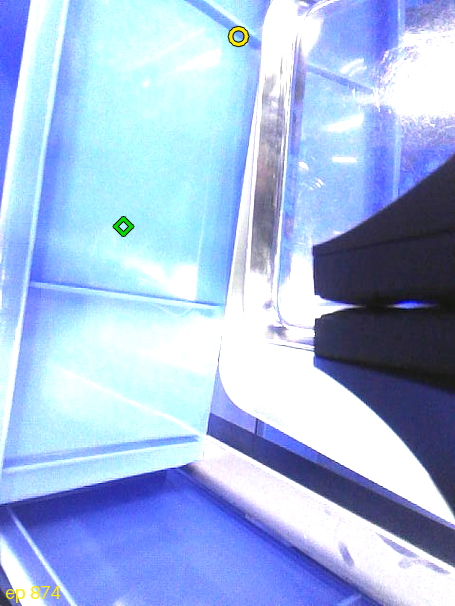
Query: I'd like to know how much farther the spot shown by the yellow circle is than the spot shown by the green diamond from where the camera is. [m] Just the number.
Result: 0.046
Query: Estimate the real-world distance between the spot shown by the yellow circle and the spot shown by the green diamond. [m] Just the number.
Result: 0.171
